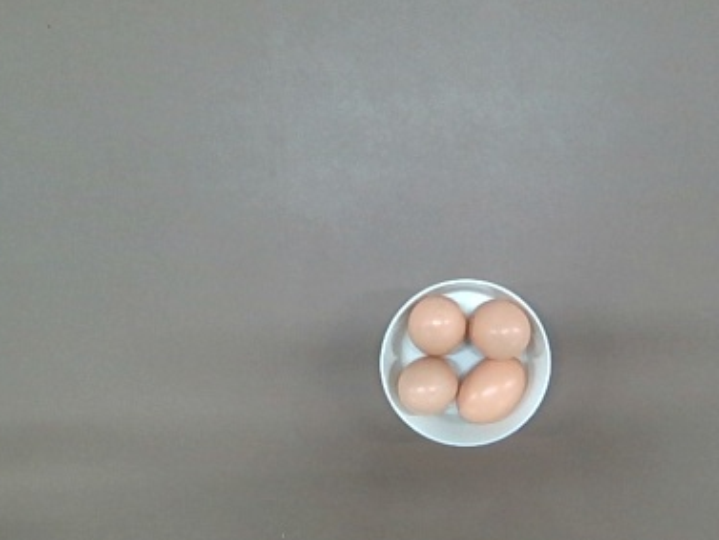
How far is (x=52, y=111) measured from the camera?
57.6 cm

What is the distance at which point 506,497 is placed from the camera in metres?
0.559

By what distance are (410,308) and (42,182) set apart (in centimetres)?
29.2

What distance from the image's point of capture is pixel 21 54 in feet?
1.886

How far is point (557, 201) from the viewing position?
539 millimetres

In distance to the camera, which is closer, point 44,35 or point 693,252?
point 693,252

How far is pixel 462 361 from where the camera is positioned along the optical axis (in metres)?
0.528

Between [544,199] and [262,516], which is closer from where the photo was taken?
[544,199]

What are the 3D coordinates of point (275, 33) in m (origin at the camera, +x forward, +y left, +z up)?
(0.553, 0.059, 0.169)

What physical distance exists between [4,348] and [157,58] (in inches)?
9.89

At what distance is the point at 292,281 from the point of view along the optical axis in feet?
1.855

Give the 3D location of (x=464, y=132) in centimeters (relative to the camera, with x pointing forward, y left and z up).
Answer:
(54.3, -7.7, 10.0)

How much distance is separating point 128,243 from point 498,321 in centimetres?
28.4

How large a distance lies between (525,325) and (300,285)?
0.173 metres

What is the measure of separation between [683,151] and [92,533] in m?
0.545

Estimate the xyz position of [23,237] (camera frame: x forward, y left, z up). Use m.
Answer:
(0.586, 0.252, 0.023)

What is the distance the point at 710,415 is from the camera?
53.7cm

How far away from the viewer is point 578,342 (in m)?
0.544

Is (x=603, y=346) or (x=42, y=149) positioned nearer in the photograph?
(x=603, y=346)

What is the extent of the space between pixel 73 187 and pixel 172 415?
0.186 meters

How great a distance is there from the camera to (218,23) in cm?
55.7
